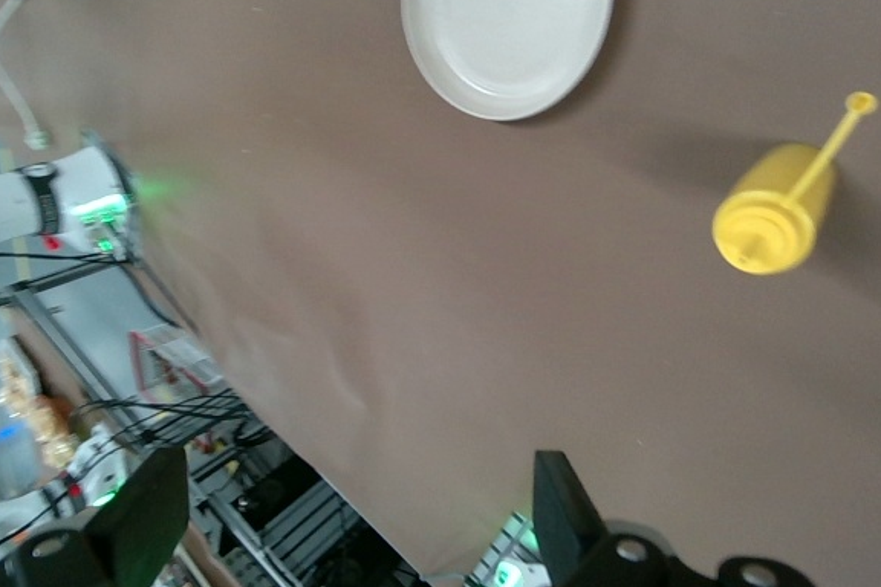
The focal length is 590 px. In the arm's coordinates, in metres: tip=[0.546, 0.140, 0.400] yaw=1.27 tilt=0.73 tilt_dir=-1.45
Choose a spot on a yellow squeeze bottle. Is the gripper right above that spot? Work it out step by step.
Yellow squeeze bottle: at (770, 219)
Spot straight below the gripper: (714, 167)
Offset right in the picture ≈ 0.058 m
Offset up in the picture ≈ 0.014 m, after correcting for the viewing angle (in raw pixels, the point is below the landing spot)
Picture right, in the arm's axes = (cos(yaw), sin(yaw)) = (cos(1.27), sin(1.27)) = (0.296, 0.955)
Picture up, in the arm's axes = (-sin(yaw), cos(yaw)) = (-0.955, 0.296)
Move = offset right × picture right + offset up × picture up = 0.058 × (0.296, 0.955) + 0.014 × (-0.955, 0.296) = (0.004, 0.060) m
New position = tip + move = (0.546, 0.140) + (0.004, 0.060) = (0.550, 0.200) m
Distance to move = √(0.004² + 0.060²) = 0.060 m
Lined up (within 0.02 m)? 0.060 ≥ 0.02, so no
